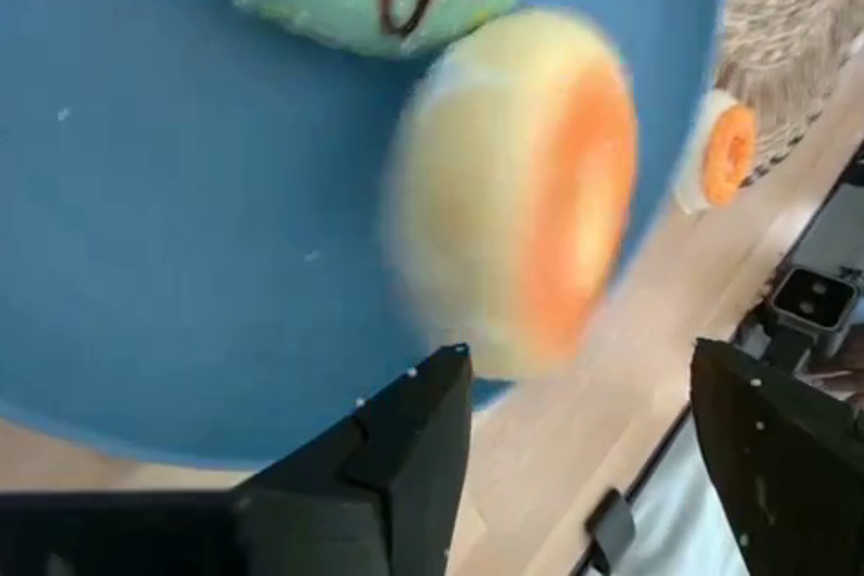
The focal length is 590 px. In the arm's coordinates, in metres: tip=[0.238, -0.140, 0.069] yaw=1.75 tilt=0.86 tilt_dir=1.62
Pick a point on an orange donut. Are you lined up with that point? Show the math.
Orange donut: at (521, 189)
Going straight down, the gripper lands at: (472, 307)
Offset right in the picture ≈ 0.008 m
Offset up in the picture ≈ 0.026 m
Picture right, in the arm's axes = (cos(yaw), sin(yaw)) = (cos(1.75), sin(1.75)) = (-0.178, 0.984)
Picture up, in the arm's axes = (-sin(yaw), cos(yaw)) = (-0.984, -0.178)
Move = offset right × picture right + offset up × picture up = 0.008 × (-0.178, 0.984) + 0.026 × (-0.984, -0.178) = (-0.027, 0.003) m
New position = tip + move = (0.238, -0.140) + (-0.027, 0.003) = (0.211, -0.137) m
Distance to move = √((-0.027)² + 0.003²) = 0.027 m
Lined up (within 0.02 m)? 0.027 ≥ 0.02, so no
